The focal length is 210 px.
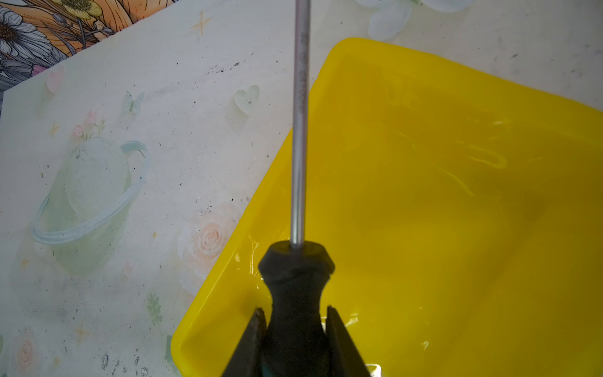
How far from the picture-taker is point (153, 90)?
0.297 metres

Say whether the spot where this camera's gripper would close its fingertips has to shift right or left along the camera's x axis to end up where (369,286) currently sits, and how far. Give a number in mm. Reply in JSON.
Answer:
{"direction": "right", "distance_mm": 63}

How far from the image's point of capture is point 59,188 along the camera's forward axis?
1.146ft

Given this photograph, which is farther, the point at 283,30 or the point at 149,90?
the point at 149,90

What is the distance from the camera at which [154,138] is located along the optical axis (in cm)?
28.7

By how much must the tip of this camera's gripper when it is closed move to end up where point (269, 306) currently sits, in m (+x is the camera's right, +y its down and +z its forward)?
(-0.025, 0.050, 0.112)

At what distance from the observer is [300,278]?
0.259 feet

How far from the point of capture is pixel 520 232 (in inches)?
5.78

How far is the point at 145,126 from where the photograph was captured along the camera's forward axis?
295 millimetres

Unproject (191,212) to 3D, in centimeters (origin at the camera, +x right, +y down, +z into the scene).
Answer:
(-12.7, 1.8, 25.3)

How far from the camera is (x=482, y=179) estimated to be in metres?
0.158

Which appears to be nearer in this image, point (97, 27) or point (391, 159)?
point (391, 159)

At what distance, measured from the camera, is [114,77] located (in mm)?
329

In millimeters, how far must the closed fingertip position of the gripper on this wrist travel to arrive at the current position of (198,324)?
105

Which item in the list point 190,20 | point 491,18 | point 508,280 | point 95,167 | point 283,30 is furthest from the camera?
point 95,167

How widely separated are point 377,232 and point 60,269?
1.534 ft

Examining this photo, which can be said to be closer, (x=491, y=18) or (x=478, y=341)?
(x=478, y=341)

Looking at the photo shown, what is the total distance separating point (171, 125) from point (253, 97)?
0.408ft

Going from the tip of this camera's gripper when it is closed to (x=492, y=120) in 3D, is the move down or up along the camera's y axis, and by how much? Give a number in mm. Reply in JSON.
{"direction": "up", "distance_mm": 88}

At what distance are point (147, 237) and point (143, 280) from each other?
50 mm

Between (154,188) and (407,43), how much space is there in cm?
32.4

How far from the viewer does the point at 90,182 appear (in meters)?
0.323

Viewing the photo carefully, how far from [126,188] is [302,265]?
0.326 m

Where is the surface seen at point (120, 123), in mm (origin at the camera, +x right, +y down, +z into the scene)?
(-261, -102, 313)

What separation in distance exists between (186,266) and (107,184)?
0.605 feet

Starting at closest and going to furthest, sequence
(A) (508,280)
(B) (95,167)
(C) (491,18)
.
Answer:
(A) (508,280) < (C) (491,18) < (B) (95,167)

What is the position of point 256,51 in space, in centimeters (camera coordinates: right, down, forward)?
(-4.7, -15.8, 24.6)
